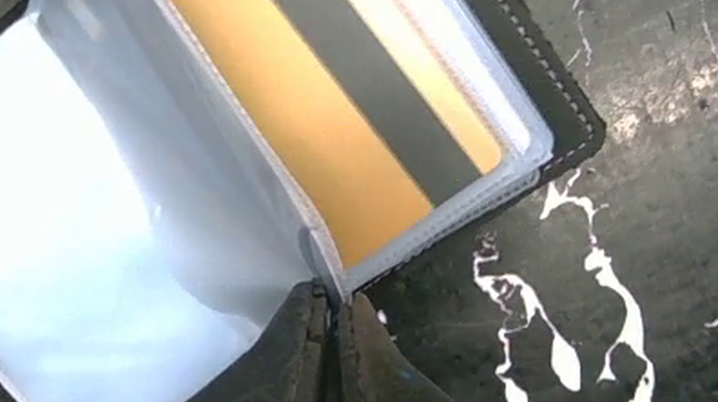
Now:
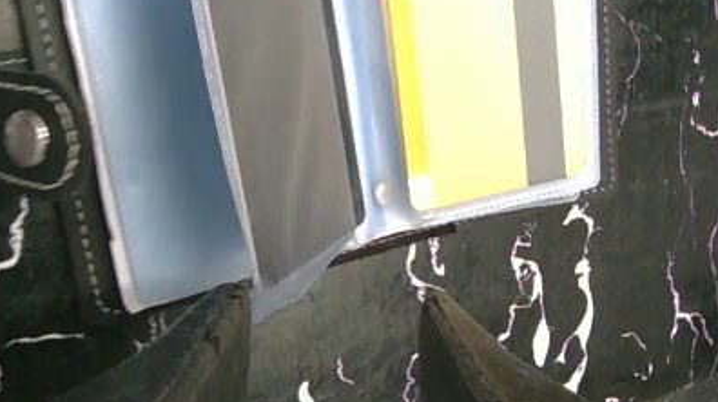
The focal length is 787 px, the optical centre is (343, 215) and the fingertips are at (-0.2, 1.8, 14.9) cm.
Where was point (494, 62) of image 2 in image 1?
[309, 92]
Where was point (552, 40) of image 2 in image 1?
[367, 37]
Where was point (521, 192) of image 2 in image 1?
[434, 216]
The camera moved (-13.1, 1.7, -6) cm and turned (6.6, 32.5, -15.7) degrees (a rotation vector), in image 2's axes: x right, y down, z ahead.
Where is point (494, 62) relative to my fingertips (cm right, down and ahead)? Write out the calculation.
Match in image 1: (309, 92)
Lens distortion: small
Without the rotation = (309, 92) rotated by (-6.6, -32.5, 15.7) degrees = (-164, 94)
Disparity in x = -164 - 494 = -658 px
Pixels from centre = -164 - 343 = -507 px
Depth = (focal length × move right - pixels from centre × move ahead) / disparity = (787 × (-13.1) - (-507) × (-6)) / (-658) = (-10309.7 - 3042) / (-658) = -13351.7 / (-658) = 20.3 cm
Right of the camera = (x - centre x) × depth / focal length = (494 - 343) × 20.3 / 787 = 3.9 cm
Down from the camera = (y - centre y) × depth / focal length = (62 - 215) × 20.3 / 787 = -3.9 cm
From the fingertips = (right, down, depth) - fingertips = (3.9, -3.9, 20.3) - (-0.2, 1.8, 14.9) = (4.1, -5.7, 5.4) cm
Between the fingers? no
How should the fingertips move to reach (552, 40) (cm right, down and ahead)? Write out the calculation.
Match in image 1: (367, 37)
Lens distortion: small
Without the rotation = (367, 37) rotated by (-6.6, -32.5, 15.7) degrees = (-70, 61)
Disparity in x = -70 - 552 = -622 px
Pixels from centre = -70 - 343 = -413 px
Depth = (focal length × move right - pixels from centre × move ahead) / disparity = (787 × (-13.1) - (-413) × (-6)) / (-622) = (-10309.7 - 2478) / (-622) = -12787.7 / (-622) = 20.6 cm
Right of the camera = (x - centre x) × depth / focal length = (552 - 343) × 20.6 / 787 = 5.5 cm
Down from the camera = (y - centre y) × depth / focal length = (40 - 215) × 20.6 / 787 = -4.6 cm
From the fingertips = (right, down, depth) - fingertips = (5.5, -4.6, 20.6) - (-0.2, 1.8, 14.9) = (5.7, -6.4, 5.7) cm
Between the fingers? no
